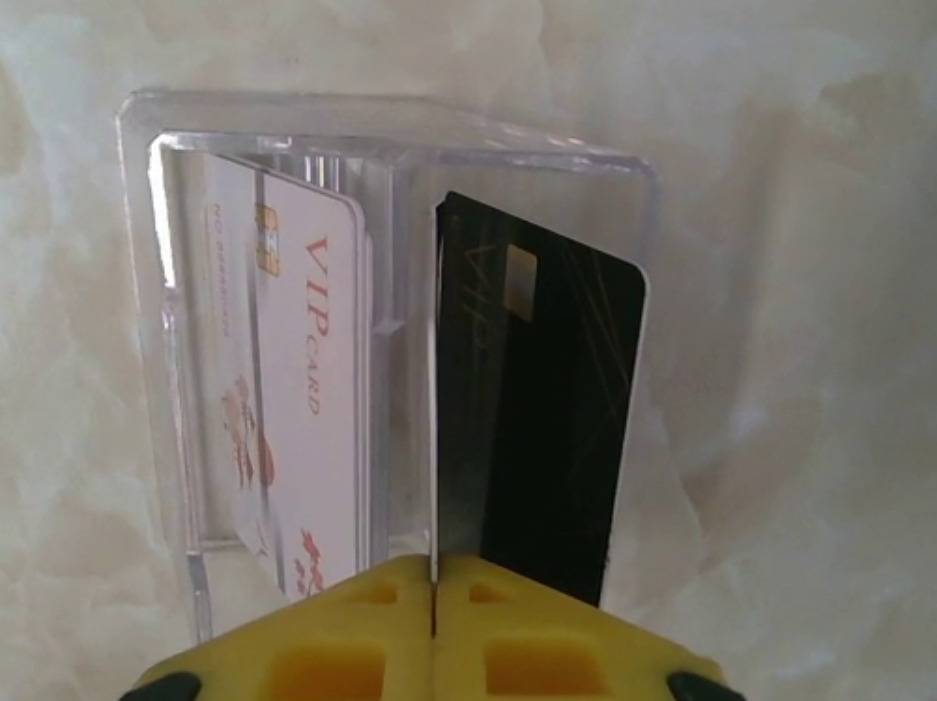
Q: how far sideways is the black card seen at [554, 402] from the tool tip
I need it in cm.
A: 1.8 to the right
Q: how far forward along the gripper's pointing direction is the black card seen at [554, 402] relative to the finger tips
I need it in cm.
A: 2.7
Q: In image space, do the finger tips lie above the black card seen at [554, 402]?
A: no
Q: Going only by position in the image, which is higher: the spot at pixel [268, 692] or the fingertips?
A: the fingertips
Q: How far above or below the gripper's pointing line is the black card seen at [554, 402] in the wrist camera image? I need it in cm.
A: 1.2 up
